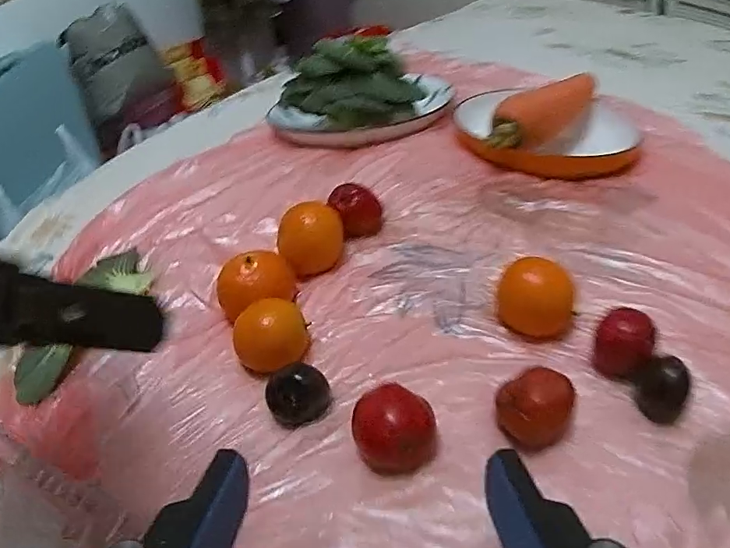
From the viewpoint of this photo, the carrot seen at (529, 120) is 33 centimetres away.
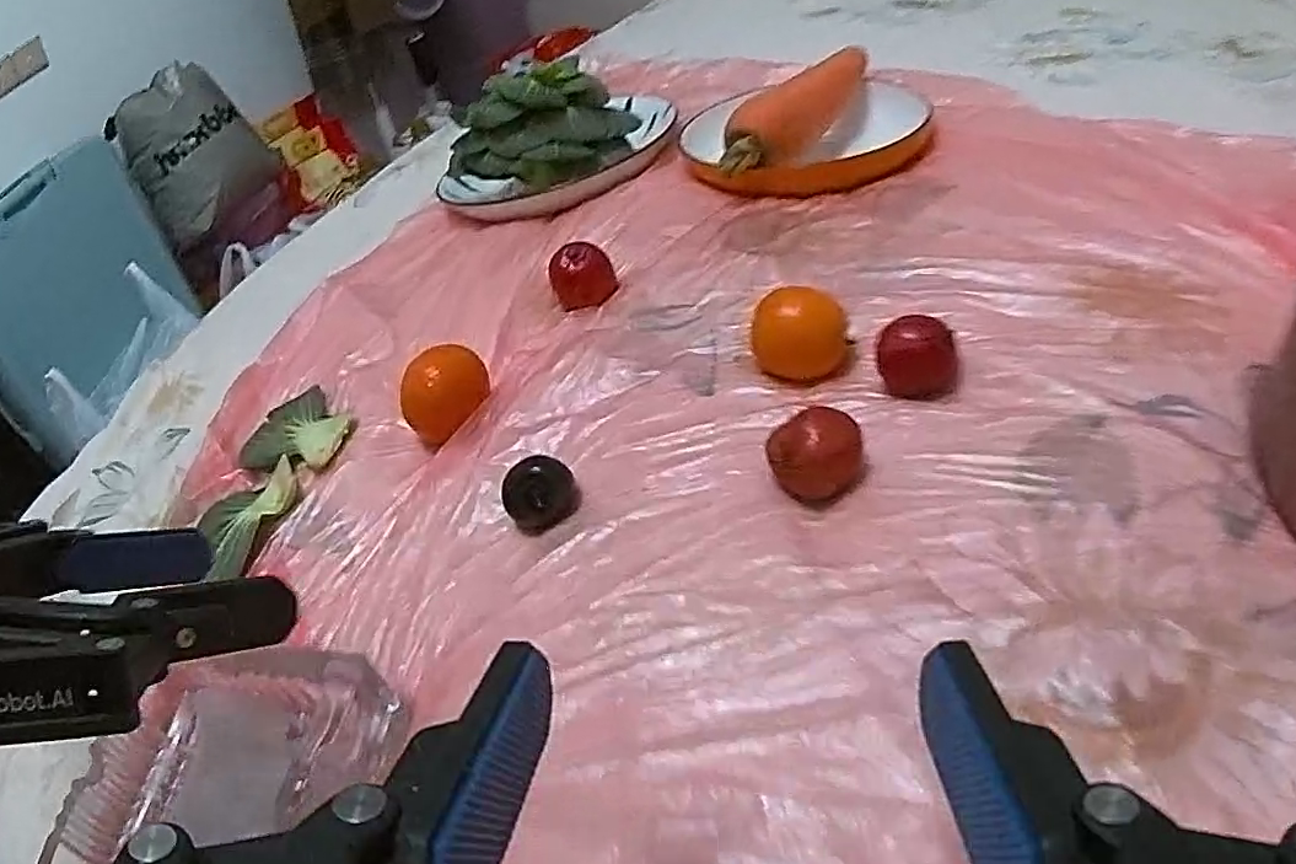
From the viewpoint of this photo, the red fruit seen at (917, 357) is 28 centimetres away.
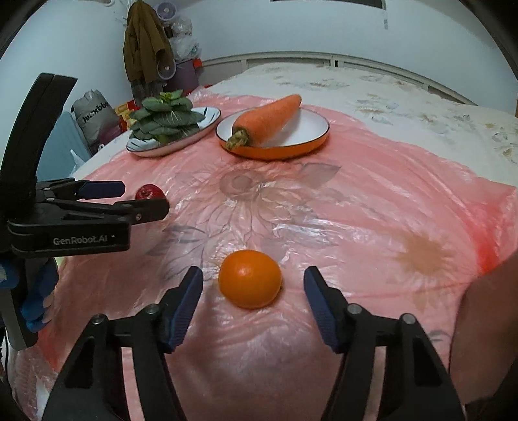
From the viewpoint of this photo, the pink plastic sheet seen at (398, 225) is 15 centimetres away.
